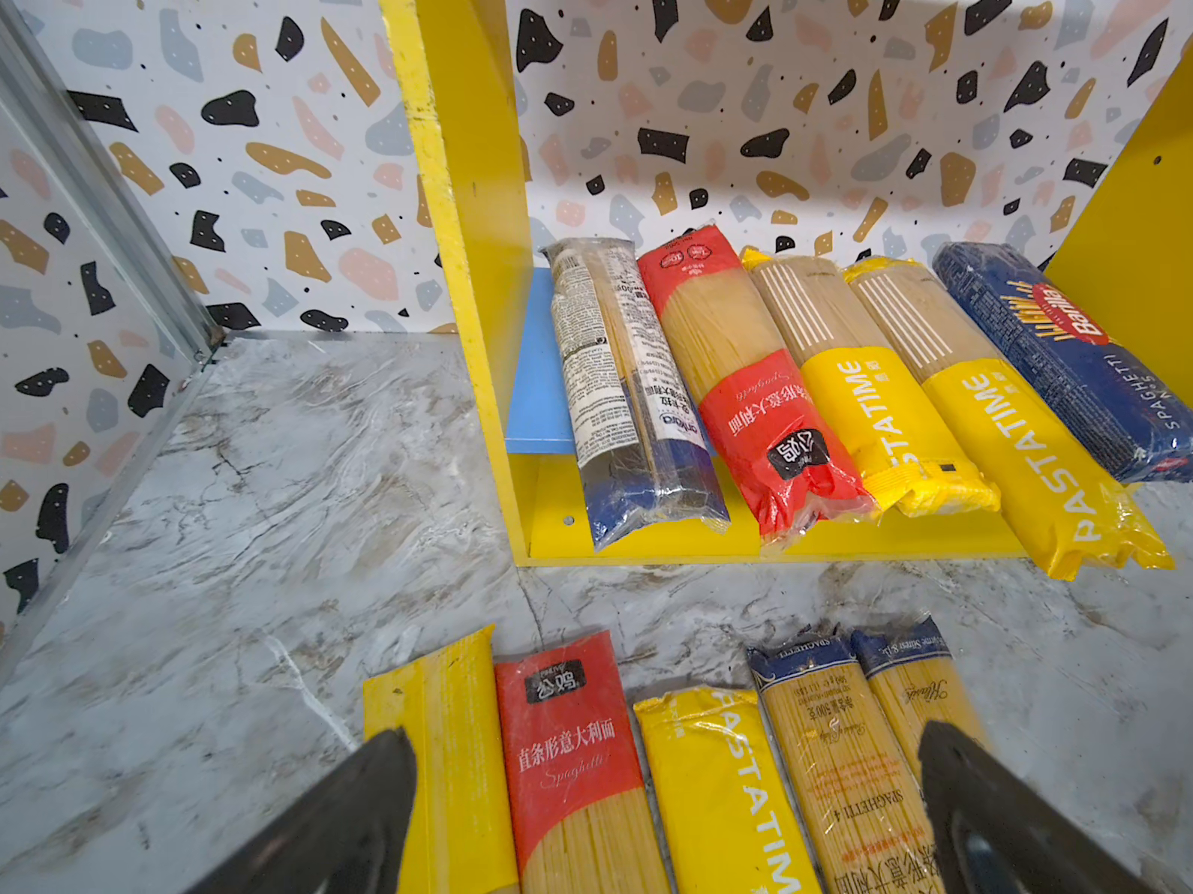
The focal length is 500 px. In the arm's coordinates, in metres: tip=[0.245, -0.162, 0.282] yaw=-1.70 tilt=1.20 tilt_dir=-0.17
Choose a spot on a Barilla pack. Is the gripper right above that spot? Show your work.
Barilla pack: pixel (1112, 401)
Going straight down, the gripper lands: below the image
Error right in the image ≈ 0.318 m
Error up in the image ≈ 0.238 m
Image right, in the arm's axes = (cos(yaw), sin(yaw)) = (cos(-1.70), sin(-1.70)) = (-0.129, -0.992)
Image up, in the arm's axes = (-sin(yaw), cos(yaw)) = (0.992, -0.129)
Move = error right × image right + error up × image up = 0.318 × (-0.129, -0.992) + 0.238 × (0.992, -0.129) = (0.195, -0.346) m
New position = tip + move = (0.245, -0.162) + (0.195, -0.346) = (0.440, -0.508) m
Distance to move = √(0.195² + (-0.346)²) = 0.397 m
Lined up (within 0.02 m)? 0.397 ≥ 0.02, so no
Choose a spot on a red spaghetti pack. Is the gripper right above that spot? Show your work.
Red spaghetti pack: pixel (792, 470)
Going straight down, the gripper lands: below the image
Error right in the image ≈ 0.084 m
Error up in the image ≈ 0.166 m
Image right, in the arm's axes = (cos(yaw), sin(yaw)) = (cos(-1.70), sin(-1.70)) = (-0.129, -0.992)
Image up, in the arm's axes = (-sin(yaw), cos(yaw)) = (0.992, -0.129)
Move = error right × image right + error up × image up = 0.084 × (-0.129, -0.992) + 0.166 × (0.992, -0.129) = (0.154, -0.105) m
New position = tip + move = (0.245, -0.162) + (0.154, -0.105) = (0.399, -0.267) m
Distance to move = √(0.154² + (-0.105)²) = 0.186 m
Lined up (within 0.02 m)? 0.186 ≥ 0.02, so no
